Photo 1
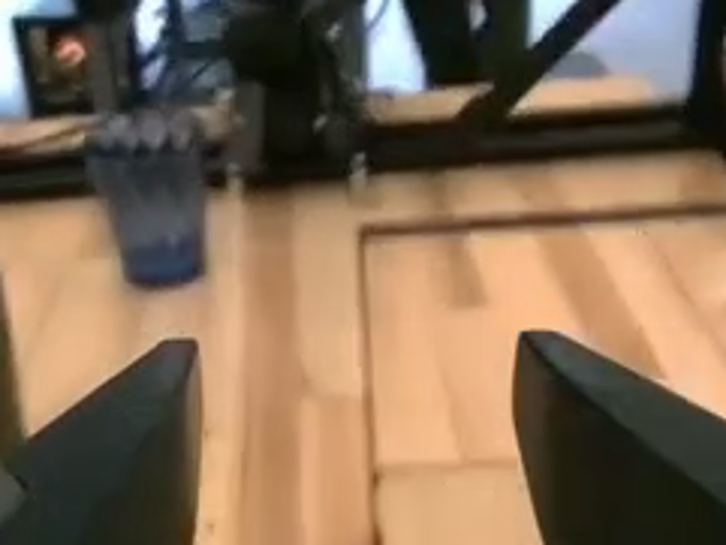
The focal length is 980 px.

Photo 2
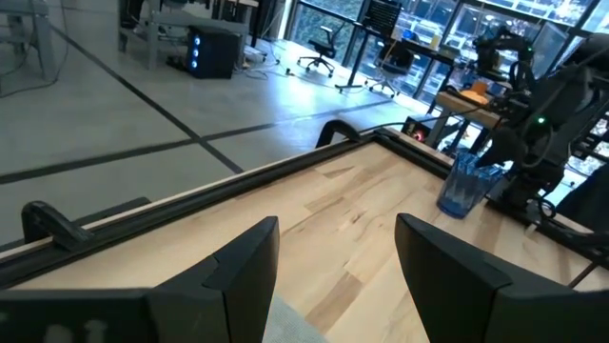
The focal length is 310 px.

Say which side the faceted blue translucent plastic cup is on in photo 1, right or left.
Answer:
left
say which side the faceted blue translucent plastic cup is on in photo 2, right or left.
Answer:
right
